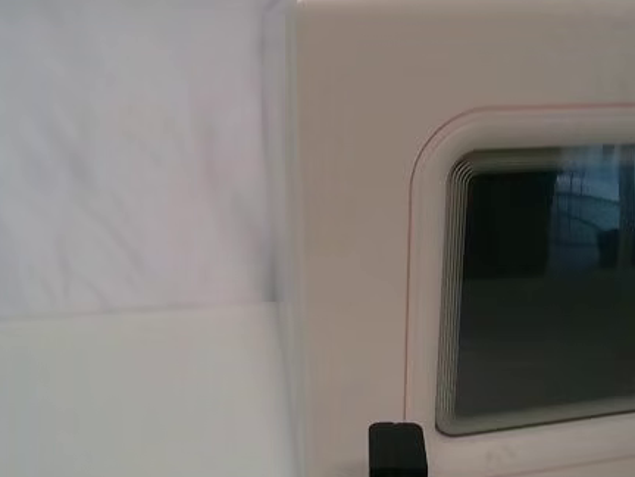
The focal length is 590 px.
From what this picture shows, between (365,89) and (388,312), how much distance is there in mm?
85

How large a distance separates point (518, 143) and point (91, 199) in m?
0.404

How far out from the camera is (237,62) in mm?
476

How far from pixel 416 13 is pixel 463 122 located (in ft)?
0.129

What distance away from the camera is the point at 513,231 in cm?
21.8

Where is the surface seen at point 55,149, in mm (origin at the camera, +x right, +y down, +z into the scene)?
(-214, -73, 491)

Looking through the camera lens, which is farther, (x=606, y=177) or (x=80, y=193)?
(x=80, y=193)

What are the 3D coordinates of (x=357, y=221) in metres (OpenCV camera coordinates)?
(0.014, -0.006, 0.206)

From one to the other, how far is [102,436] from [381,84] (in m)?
0.310

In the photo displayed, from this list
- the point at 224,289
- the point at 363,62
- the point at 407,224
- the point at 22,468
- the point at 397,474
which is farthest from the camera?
the point at 224,289

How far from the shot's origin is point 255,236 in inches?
20.99

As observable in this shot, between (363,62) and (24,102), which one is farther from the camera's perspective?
(24,102)

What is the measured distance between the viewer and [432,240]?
21.3 cm

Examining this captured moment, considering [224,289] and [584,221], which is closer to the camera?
[584,221]

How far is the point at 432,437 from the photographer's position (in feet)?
0.814

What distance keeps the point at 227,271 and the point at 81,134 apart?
0.168 m

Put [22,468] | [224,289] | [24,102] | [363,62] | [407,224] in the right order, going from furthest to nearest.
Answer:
[224,289], [24,102], [22,468], [407,224], [363,62]

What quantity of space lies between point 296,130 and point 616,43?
0.369 feet

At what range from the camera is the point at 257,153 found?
50.6cm

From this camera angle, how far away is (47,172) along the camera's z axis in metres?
0.498

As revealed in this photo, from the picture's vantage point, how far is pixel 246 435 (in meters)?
0.384

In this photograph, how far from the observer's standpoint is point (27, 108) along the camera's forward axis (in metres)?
0.477

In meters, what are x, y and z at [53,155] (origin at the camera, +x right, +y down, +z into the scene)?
(-0.216, -0.068, 0.493)
